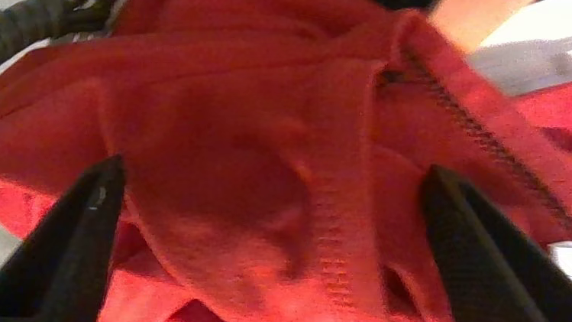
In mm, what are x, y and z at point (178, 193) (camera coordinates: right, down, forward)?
(-29, 8, 129)

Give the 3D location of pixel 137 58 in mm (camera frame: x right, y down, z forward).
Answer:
(-45, -31, 147)

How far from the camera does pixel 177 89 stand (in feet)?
0.470

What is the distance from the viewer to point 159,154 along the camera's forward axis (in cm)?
13.6

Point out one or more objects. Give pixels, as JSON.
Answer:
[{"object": "garment", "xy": [237, 144]}]

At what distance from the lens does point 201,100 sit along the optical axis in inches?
5.52

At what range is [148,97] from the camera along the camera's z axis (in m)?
0.143

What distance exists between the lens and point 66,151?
142 millimetres

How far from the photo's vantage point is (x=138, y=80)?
0.145 metres

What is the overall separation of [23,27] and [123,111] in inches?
1.66

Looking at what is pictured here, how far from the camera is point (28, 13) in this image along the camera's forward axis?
0.148 metres

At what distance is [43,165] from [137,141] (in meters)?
0.030

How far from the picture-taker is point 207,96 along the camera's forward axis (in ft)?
0.460
